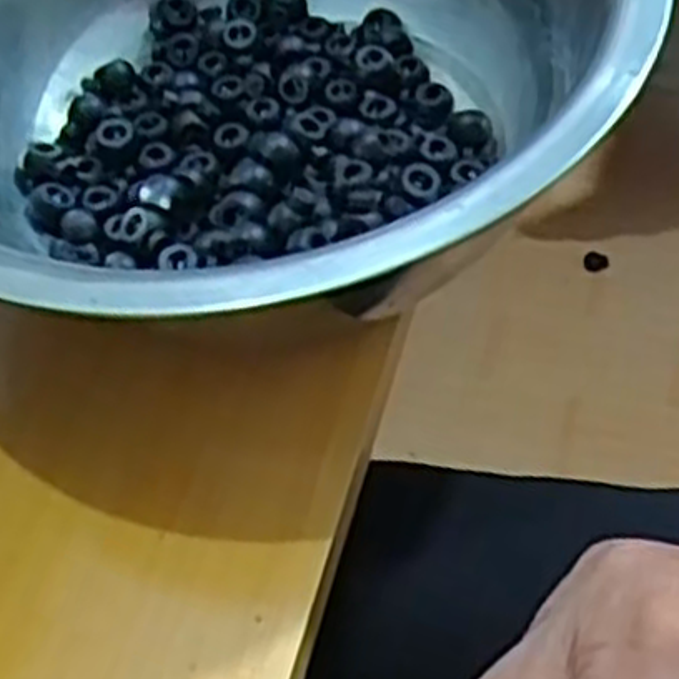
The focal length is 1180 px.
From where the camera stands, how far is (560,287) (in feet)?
3.480

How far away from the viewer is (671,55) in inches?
47.91

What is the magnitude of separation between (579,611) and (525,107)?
291 mm

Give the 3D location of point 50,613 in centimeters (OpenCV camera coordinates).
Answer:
(-9.0, 8.6, 37.8)

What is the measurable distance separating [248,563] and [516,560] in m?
0.087

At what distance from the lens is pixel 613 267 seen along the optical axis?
1.068m

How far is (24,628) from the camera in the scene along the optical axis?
0.377 m

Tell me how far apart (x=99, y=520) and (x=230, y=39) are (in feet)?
0.726

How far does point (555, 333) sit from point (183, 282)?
2.450 feet

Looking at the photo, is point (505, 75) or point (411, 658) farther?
point (505, 75)

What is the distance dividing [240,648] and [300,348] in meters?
0.111

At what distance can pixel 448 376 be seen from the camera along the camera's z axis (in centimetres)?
101.4

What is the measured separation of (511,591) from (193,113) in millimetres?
234

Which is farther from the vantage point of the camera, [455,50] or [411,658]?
[455,50]

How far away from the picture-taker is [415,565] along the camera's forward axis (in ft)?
1.282

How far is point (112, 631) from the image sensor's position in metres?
0.371

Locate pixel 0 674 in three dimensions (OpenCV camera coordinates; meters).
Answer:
(-0.102, 0.102, 0.368)

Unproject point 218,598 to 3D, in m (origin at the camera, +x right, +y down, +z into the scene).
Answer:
(-0.037, 0.081, 0.372)

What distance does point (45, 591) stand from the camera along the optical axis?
38.3 cm

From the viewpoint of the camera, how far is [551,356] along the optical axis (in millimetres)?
1025
